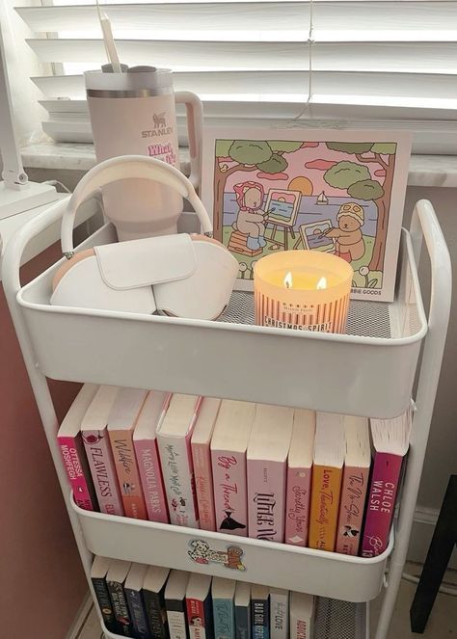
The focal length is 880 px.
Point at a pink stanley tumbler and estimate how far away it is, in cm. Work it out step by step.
Position in the image: (141, 132)
Opposite edges: (137, 66), (148, 234)
Size in the image = sqrt((148 - 137)**2 + (234 - 66)**2) = 168 px
Physical size ~ 20.7 cm
Distance from the camera = focal length * physical size / size in the image = 880 * 20.7 / 168 = 108.4 cm
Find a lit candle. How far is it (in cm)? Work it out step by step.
Position in the image: (303, 291)
Opposite edges: (254, 286), (349, 294)
Size in the image = sqrt((349 - 254)**2 + (294 - 286)**2) = 95 px
Physical size ~ 11.0 cm
Distance from the camera = focal length * physical size / size in the image = 880 * 11.0 / 95 = 101.9 cm
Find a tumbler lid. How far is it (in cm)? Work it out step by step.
Position in the image: (131, 80)
Opposite edges: (85, 81), (172, 80)
Size in the image = sqrt((172 - 85)**2 + (81 - 80)**2) = 87 px
Physical size ~ 10.4 cm
Distance from the camera = focal length * physical size / size in the image = 880 * 10.4 / 87 = 105.2 cm
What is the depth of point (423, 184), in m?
1.244
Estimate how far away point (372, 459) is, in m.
1.074
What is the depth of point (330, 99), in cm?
135.0
